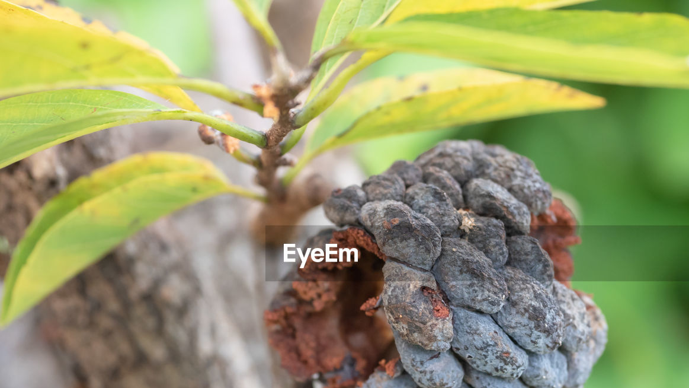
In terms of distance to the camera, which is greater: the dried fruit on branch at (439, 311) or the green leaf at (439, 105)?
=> green leaf
